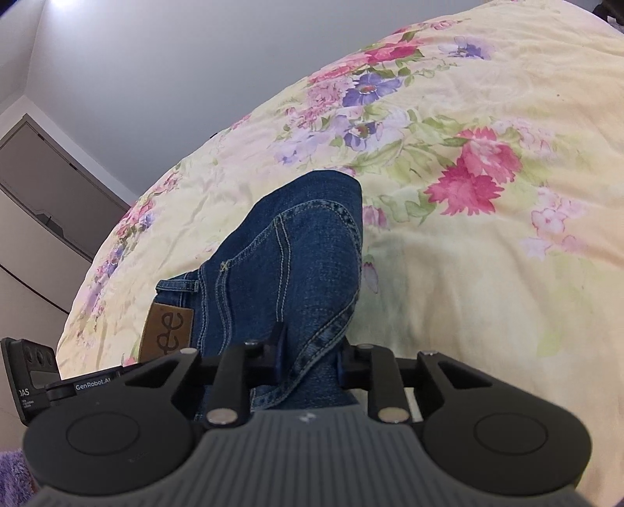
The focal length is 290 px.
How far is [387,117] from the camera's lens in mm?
328

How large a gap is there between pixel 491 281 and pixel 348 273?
0.11 metres

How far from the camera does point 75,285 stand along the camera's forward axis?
156.3 centimetres

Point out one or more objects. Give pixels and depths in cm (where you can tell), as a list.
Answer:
- purple rug (12,468)
- yellow bedspread (488,234): 19.1 cm
- jeans (296,253)

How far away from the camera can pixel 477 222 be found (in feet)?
0.66

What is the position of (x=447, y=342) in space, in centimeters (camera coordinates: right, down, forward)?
(8.9, 5.2, 16.9)

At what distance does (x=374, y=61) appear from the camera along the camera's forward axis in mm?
465

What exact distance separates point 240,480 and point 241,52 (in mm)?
1989

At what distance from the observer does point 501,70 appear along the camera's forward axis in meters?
0.25

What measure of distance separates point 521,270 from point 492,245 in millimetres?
31

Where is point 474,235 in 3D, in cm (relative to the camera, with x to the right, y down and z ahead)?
(12.6, -2.0, 19.8)

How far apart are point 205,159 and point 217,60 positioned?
134.0 cm

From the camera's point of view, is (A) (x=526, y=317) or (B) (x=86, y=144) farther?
(B) (x=86, y=144)

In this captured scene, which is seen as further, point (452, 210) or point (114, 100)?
point (114, 100)

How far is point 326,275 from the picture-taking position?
0.13 meters

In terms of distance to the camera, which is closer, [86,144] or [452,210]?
[452,210]

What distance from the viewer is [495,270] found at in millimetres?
174

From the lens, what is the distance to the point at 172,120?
6.348 ft
